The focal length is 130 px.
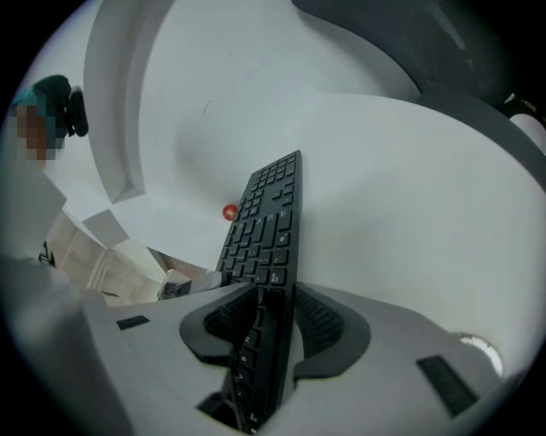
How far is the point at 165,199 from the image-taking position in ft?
2.06

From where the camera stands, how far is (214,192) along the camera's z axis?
1.945 feet

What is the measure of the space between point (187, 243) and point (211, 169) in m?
0.44

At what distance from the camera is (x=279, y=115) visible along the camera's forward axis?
13.45 inches

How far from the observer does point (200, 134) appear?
38.3 cm

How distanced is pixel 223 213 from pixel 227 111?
1.411 feet

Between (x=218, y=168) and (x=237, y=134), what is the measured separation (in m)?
0.16

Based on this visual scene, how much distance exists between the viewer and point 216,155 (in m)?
0.45

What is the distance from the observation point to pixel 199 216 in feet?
2.40

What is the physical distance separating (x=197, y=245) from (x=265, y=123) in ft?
2.24

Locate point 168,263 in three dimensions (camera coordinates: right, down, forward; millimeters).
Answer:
(-1705, 738, 1669)

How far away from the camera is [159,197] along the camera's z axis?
618 millimetres

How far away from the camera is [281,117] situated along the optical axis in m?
0.35

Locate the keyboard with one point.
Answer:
(269,222)

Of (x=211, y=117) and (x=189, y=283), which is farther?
(x=211, y=117)

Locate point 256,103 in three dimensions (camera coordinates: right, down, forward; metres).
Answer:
(-0.055, -0.348, 0.314)

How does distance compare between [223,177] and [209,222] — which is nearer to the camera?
[223,177]

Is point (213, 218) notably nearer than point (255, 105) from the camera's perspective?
No
